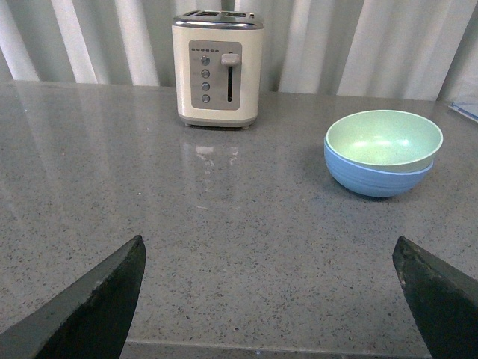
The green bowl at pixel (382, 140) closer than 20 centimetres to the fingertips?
no
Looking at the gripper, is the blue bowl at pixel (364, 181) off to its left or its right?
right
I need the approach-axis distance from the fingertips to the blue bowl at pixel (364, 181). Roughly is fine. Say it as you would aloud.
twenty-three centimetres
